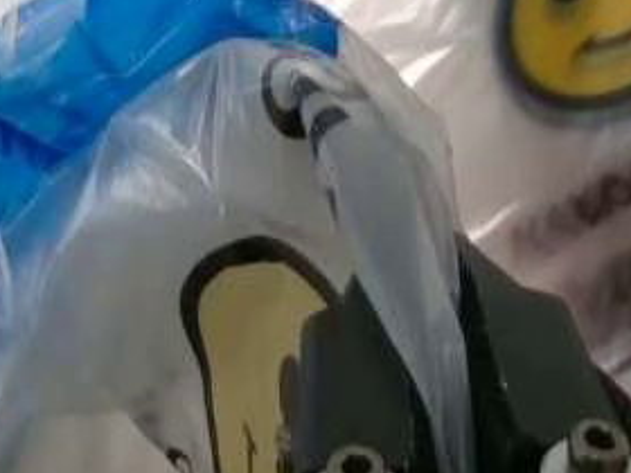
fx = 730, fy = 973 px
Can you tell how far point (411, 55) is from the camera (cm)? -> It's roughly 39.7 centimeters from the lens.
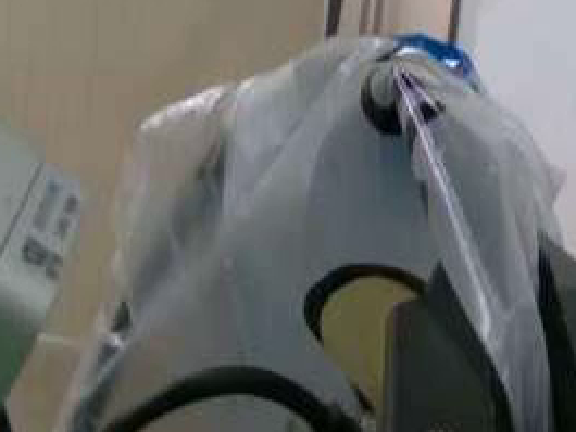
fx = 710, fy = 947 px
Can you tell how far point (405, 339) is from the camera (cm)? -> It's roughly 11.2 centimeters from the lens.
